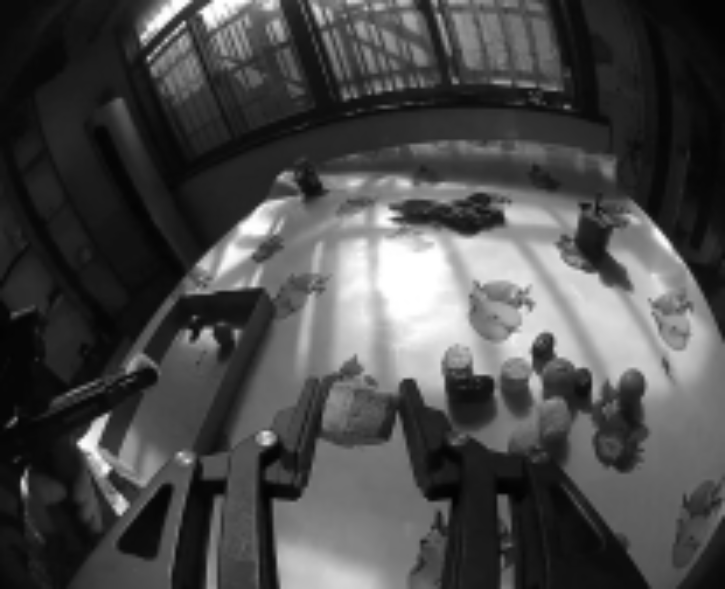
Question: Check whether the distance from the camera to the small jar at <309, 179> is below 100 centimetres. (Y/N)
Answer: Y

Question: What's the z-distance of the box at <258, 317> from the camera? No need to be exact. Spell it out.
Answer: thirty-three centimetres

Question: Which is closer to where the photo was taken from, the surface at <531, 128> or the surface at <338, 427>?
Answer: the surface at <338, 427>

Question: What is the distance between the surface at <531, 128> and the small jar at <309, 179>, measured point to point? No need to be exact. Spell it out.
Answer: ninety-seven centimetres

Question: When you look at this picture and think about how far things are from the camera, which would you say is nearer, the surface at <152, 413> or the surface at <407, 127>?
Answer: the surface at <152, 413>

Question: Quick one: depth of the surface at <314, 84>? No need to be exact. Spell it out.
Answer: one hundred five centimetres

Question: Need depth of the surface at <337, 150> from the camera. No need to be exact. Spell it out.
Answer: one hundred eighteen centimetres

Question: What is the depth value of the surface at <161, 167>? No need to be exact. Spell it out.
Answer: one hundred forty-one centimetres

